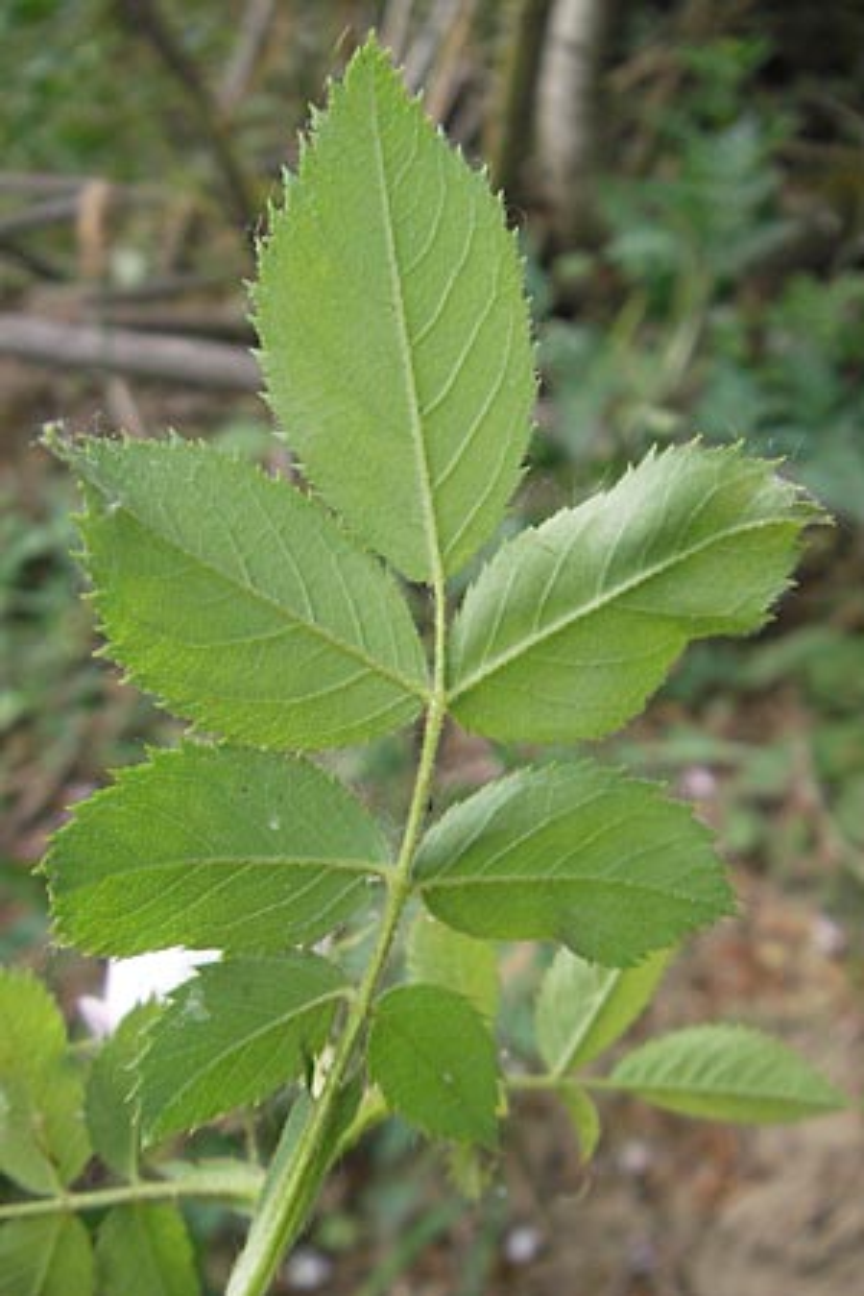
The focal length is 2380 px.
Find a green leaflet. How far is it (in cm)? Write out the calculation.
Position in the image: (396, 329)
Opposite edges: (361, 53), (430, 577)
Span in pixels = sqrt((430 - 361)**2 + (577 - 53)**2) = 529 px
Actual span ~ 3.8 cm
Distance from the camera = focal length * actual span / span in pixels = 2380 * 3.8 / 529 = 17.1 cm
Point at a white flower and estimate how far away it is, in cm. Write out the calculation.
Position in the image: (139, 986)
Opposite edges: (82, 1015), (214, 951)
Span in pixels = sqrt((214 - 82)**2 + (1015 - 951)**2) = 147 px
Actual span ~ 1.3 cm
Distance from the camera = focal length * actual span / span in pixels = 2380 * 1.3 / 147 = 21.0 cm
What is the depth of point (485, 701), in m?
0.182
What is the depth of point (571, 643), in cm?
17.8
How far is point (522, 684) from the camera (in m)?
0.180
